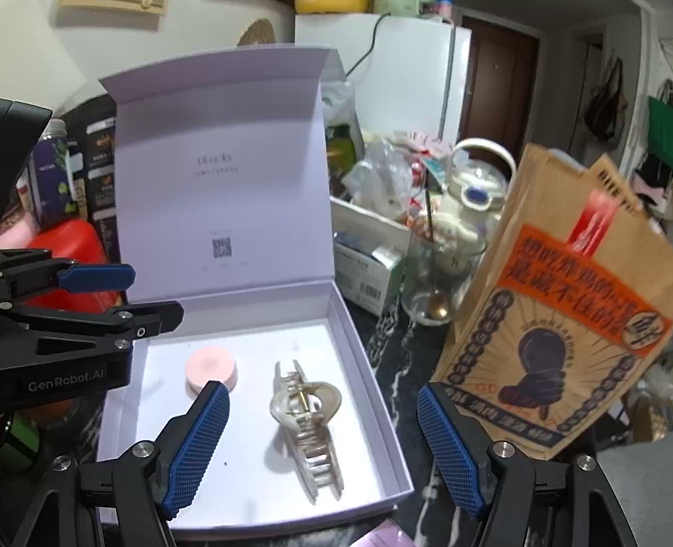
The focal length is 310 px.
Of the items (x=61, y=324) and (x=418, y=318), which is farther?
(x=418, y=318)

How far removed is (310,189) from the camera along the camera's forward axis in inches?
12.02

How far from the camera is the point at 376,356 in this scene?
1.058 ft

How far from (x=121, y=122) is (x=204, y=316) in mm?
234

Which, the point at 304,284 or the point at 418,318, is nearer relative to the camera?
the point at 304,284

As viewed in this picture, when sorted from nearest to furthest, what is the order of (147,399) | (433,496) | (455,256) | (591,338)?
(591,338) → (433,496) → (147,399) → (455,256)

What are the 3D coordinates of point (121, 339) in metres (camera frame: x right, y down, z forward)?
(-0.089, 0.026, 0.105)

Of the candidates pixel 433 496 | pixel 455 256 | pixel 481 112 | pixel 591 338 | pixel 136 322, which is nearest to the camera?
pixel 136 322

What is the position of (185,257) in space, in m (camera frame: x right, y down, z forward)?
(-0.150, -0.019, 0.284)

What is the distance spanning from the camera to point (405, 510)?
0.191 metres

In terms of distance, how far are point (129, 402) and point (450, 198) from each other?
438 mm

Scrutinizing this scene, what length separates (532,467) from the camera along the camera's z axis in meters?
0.061

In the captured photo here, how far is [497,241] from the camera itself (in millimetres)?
205

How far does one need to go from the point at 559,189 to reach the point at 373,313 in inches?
10.63

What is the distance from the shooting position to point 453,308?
0.366 metres

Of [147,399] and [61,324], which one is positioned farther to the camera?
[147,399]

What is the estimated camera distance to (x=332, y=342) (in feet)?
1.073

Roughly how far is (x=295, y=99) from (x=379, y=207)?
0.595ft

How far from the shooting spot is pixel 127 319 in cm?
12.0

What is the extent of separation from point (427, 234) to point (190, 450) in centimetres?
33.4

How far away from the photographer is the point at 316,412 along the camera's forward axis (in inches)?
8.26

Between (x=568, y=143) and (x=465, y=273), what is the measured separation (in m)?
2.919

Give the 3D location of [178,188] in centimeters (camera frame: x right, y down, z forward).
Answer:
(-15.4, -8.7, 27.2)
